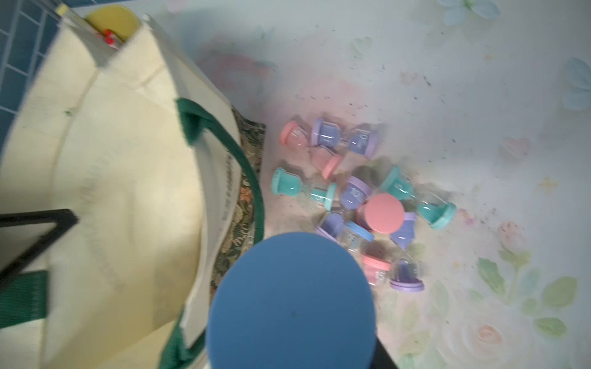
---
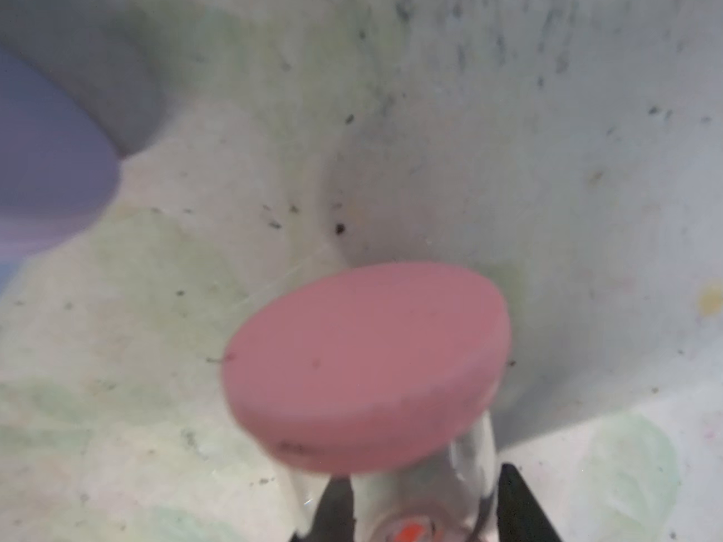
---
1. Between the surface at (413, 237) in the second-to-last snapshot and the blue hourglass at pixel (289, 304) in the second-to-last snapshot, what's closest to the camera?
The blue hourglass at pixel (289, 304) in the second-to-last snapshot
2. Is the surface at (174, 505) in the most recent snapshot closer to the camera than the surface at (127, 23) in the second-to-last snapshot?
Yes
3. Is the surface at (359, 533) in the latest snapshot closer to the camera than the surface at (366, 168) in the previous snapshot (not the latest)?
Yes
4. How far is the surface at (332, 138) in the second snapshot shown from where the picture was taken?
7.6cm
